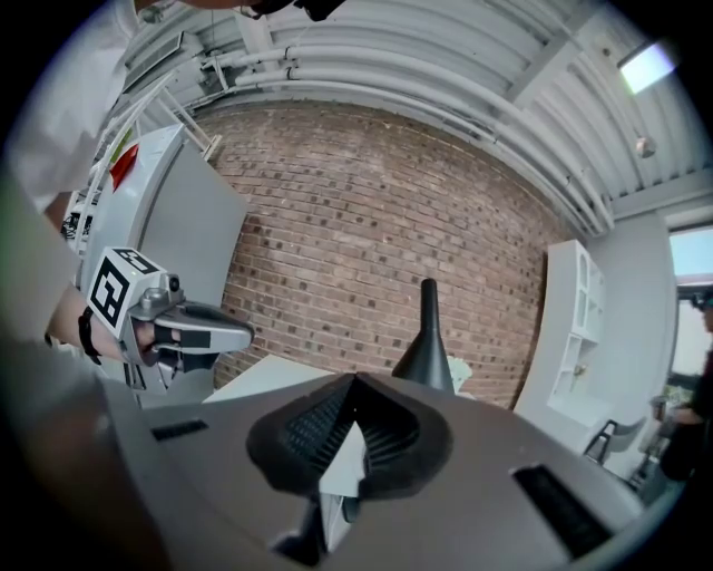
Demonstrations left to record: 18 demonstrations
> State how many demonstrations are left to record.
There are 18 demonstrations left to record.
> How far does the camera sit from the spot at x=384, y=341? Use centimetres. Answer in JSON.
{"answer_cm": 85.4}
> Along the viewing direction, how far away is the point seen at x=426, y=341? Use centimetres. Answer in JSON.
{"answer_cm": 33.9}
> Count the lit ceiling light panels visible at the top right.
There is one lit ceiling light panel.
> Camera distance of the spot at x=250, y=313? Use centimetres. Answer in JSON.
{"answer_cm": 80.7}
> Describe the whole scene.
A wide fisheye view shows an indoor room with a brick wall, a white beamed ceiling with pipes, and white shelving on the right. On the left, a person's hand holds a grey gripper device with a black-and-white marker on it, near a tall pale cabinet or fridge. Dark gripper parts fill the bottom, with a black cone-shaped object with a long neck just beyond them, and another person is partly visible at the right edge.
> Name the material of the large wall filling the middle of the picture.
Brick
